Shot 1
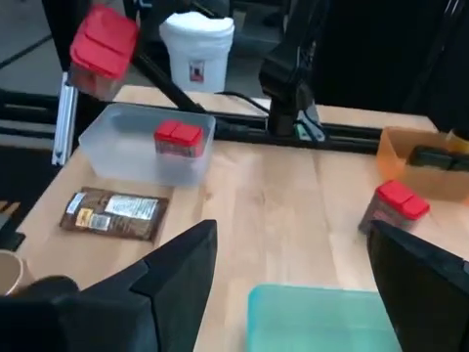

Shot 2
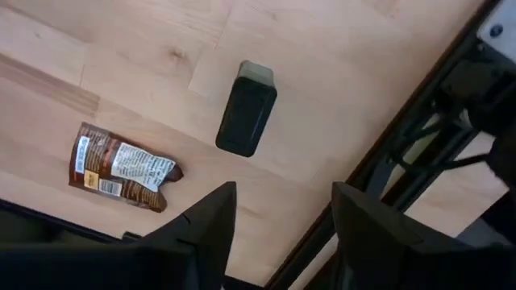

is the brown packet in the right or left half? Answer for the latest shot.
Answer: Left.
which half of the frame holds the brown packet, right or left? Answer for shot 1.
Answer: Left.
